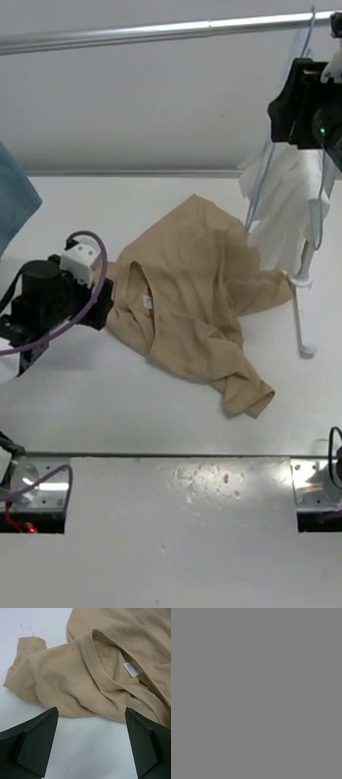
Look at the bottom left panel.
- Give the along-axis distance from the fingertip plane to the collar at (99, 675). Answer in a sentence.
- Measured along the approach axis, the fingertips are short of the collar at (99, 675) by 9.8 cm.
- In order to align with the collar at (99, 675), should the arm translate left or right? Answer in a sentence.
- To center on the collar at (99, 675), the arm must translate right.
